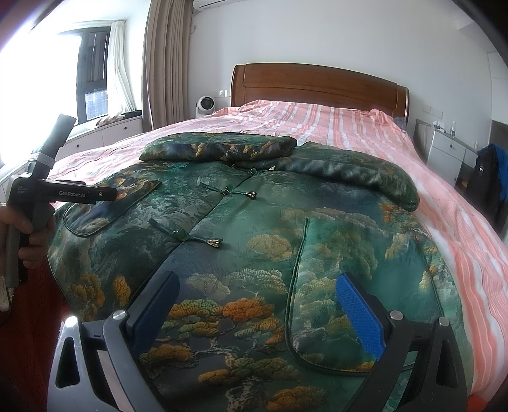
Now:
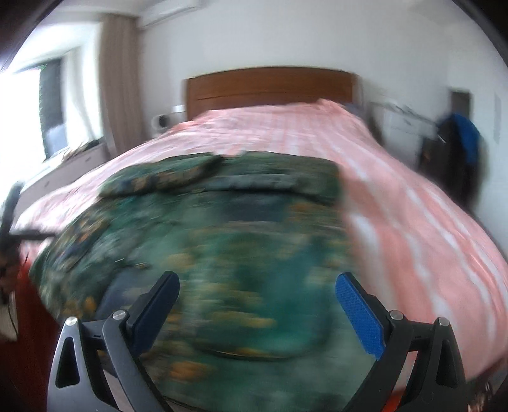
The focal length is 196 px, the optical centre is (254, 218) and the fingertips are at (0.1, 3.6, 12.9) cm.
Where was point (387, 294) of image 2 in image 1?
[463, 308]
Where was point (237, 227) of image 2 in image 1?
[333, 215]
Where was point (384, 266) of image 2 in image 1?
[459, 280]
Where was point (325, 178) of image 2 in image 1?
[404, 181]
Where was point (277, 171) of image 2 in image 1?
[358, 164]
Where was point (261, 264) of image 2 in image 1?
[368, 260]
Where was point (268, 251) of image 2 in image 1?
[372, 247]
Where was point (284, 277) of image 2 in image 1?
[393, 277]
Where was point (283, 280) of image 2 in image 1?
[393, 281]
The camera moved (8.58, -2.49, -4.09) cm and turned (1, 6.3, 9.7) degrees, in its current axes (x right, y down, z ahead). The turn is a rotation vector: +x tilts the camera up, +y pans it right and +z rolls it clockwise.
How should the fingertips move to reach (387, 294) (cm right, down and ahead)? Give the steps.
Match in image 1: (463, 308)
Lens distortion: too large to triangulate
Depth ≈ 16.3 cm
Right of the camera ≈ 14.3 cm
Down from the camera ≈ 8.3 cm
From the fingertips = (right, down, depth) − fingertips = (14.3, 8.3, 16.3) − (0.1, 3.6, 12.9) = (14.2, 4.7, 3.4) cm
Between the fingers? no
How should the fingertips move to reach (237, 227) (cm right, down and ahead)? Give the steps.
Match in image 1: (333, 215)
Lens distortion: small
With the camera's turn undone = (333, 215) rotated by (-1, -6.3, -9.7) degrees = (308, 207)
Shift in x = 308 − 237 = 71 px
Pixels from centre = 308 − 254 = 54 px
Depth = (focal length × move right − pixels from centre × move ahead) ÷ shift = (196 × 8.58 − 54 × (-4.09)) ÷ 71 = (1681.68 − (-220.86)) ÷ 71 = 1902.54 ÷ 71 = 26.8 cm
Right of the camera = (x − centre x) × depth ÷ focal length = (237 − 254) × 26.8 ÷ 196 = -2.3 cm
Down from the camera = (y − centre y) × depth ÷ focal length = (227 − 218) × 26.8 ÷ 196 = 1.2 cm
From the fingertips = (right, down, depth) − fingertips = (-2.3, 1.2, 26.8) − (0.1, 3.6, 12.9) = (-2.4, -2.4, 13.9) cm
Between the fingers? no
